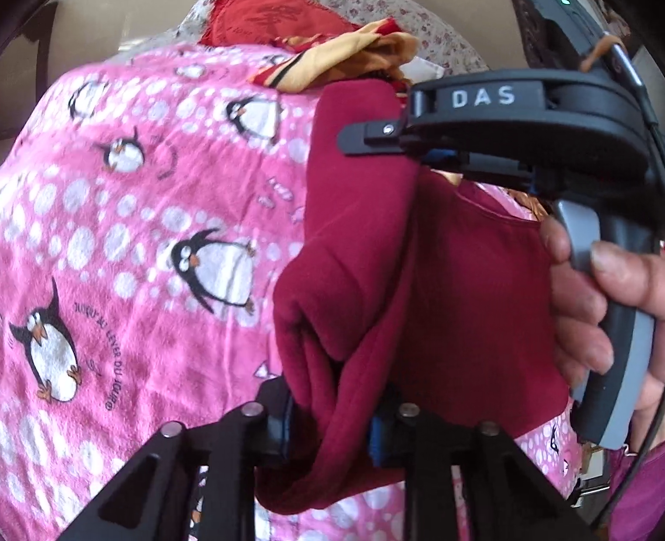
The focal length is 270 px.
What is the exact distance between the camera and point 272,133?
0.199 m

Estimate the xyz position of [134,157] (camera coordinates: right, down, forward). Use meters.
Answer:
(-0.139, -0.084, 0.138)

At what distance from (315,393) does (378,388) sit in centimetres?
2.1

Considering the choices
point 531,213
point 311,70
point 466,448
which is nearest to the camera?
point 466,448

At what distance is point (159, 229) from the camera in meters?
0.131

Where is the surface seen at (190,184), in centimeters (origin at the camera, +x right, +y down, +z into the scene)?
(-9.5, -6.0, 15.5)

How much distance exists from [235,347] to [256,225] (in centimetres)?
8.2

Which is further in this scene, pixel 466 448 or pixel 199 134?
pixel 199 134

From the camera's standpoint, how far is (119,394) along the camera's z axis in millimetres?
84

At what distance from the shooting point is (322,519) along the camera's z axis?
0.095 meters

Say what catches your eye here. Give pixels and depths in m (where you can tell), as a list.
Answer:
- dark red fleece garment (407,270)
- pink penguin blanket (133,235): 0.121 m

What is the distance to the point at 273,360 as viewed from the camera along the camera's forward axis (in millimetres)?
134

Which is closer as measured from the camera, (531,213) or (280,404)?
(280,404)

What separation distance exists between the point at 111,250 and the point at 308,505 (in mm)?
157

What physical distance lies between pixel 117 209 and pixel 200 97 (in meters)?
0.129

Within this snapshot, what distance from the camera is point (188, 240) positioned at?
140 millimetres

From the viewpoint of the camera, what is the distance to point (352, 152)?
0.127 metres

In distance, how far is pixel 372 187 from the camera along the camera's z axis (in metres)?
0.112
